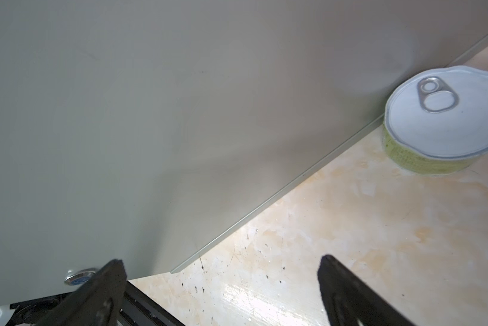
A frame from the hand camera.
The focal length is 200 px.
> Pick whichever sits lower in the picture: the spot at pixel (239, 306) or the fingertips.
the spot at pixel (239, 306)
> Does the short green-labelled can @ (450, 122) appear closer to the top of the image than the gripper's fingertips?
yes
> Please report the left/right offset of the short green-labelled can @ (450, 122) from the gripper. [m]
right by 0.183 m
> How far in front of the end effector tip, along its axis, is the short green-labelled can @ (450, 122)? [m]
~0.087 m
